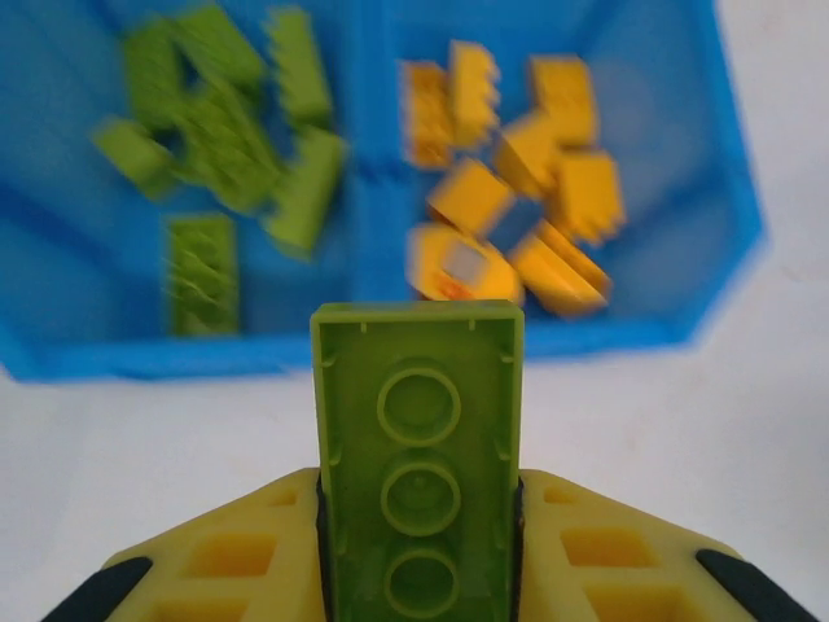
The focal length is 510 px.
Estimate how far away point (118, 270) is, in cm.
27.5
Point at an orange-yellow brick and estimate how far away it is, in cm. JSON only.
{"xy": [470, 200], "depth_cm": 28.8}
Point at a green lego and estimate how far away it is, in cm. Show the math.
Pixel: (419, 381)
Opposite edges: (321, 461), (517, 461)
Size in the image = 517 - 321 = 196 px
Physical size ~ 3.0 cm
Depth = focal length * physical size / size in the image = 510 * 3.0 / 196 = 7.8 cm
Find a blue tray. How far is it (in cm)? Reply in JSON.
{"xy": [84, 314], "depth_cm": 24.7}
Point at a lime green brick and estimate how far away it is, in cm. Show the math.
Pixel: (301, 71)
Opposite edges: (276, 73), (322, 64)
Size in the image = sqrt((322 - 276)**2 + (73 - 64)**2) = 47 px
Physical size ~ 2.5 cm
Depth = focal length * physical size / size in the image = 510 * 2.5 / 47 = 27.1 cm
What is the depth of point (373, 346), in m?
0.080
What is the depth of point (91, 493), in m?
0.253
